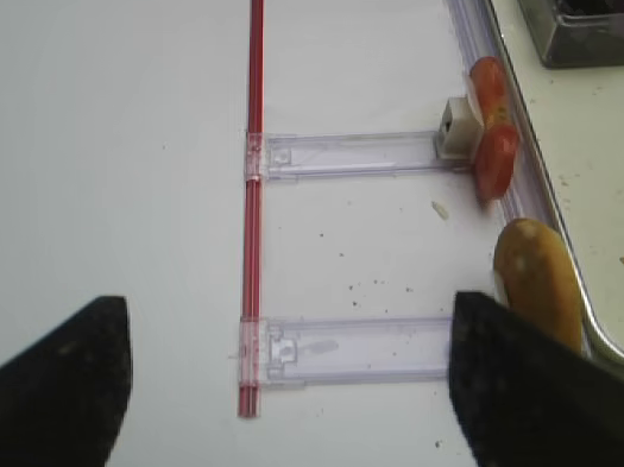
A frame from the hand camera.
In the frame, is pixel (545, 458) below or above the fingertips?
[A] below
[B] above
[A]
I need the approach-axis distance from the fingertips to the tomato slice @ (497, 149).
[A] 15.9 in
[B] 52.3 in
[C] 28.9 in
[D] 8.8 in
[D]
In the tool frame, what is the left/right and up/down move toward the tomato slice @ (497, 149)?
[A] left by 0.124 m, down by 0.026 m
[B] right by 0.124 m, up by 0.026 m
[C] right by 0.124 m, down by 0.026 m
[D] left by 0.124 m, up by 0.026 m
[C]
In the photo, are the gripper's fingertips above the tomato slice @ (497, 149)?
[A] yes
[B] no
[B]
